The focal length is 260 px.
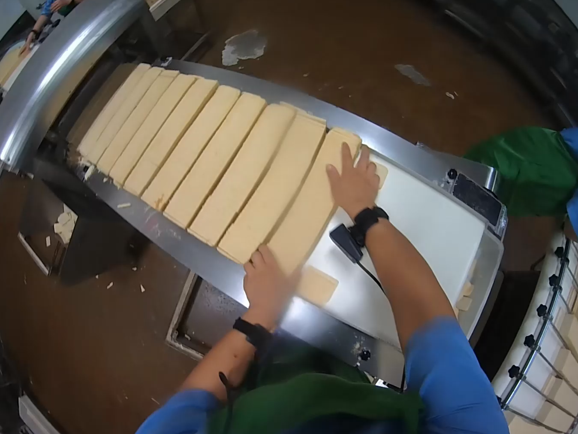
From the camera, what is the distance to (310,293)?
545mm

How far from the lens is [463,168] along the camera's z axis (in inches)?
23.44

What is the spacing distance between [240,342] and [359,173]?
385mm

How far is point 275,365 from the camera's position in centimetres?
51.2

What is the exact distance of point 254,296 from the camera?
470 mm

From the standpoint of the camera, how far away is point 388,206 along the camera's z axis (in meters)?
0.58

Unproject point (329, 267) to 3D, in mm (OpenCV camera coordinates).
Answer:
(86, 108, 556)

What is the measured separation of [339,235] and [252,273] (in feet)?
0.60

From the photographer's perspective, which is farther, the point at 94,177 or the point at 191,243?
the point at 94,177

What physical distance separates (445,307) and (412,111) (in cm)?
203.3

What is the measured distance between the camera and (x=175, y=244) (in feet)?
1.99

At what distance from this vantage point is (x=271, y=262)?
51.5 cm

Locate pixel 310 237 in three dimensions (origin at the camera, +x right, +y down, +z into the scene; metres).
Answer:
(0.043, 0.041, 0.525)

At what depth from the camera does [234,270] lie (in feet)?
1.87

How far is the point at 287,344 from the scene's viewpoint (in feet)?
1.70

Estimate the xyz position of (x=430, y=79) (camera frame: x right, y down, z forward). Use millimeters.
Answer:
(1364, -1363, 2045)

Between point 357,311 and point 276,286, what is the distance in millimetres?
187

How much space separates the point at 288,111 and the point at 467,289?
0.98 metres

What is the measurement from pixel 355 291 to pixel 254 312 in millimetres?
223
